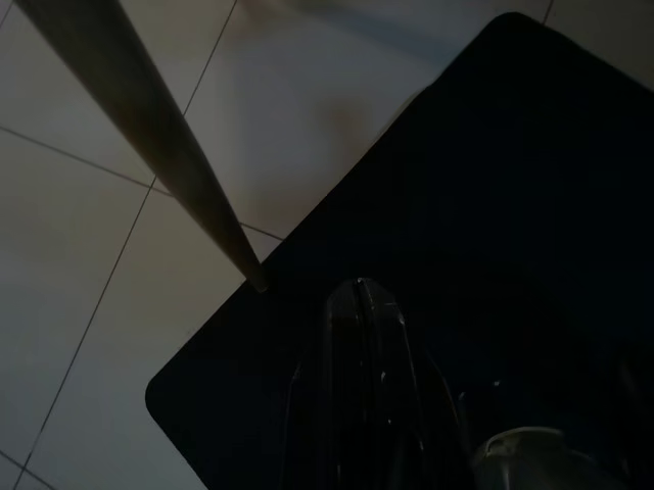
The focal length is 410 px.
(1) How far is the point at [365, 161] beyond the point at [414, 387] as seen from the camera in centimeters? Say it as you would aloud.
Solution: Sixty-eight centimetres.
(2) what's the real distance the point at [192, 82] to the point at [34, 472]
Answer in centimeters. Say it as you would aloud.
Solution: Eighty-one centimetres.
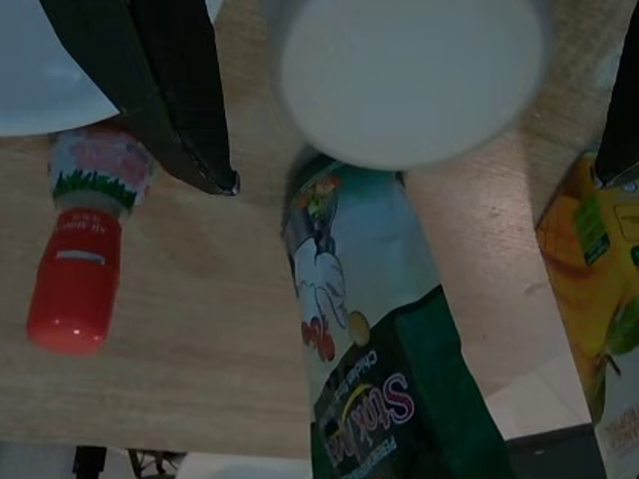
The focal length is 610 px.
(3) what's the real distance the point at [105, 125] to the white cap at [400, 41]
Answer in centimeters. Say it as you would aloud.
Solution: Twenty-one centimetres.
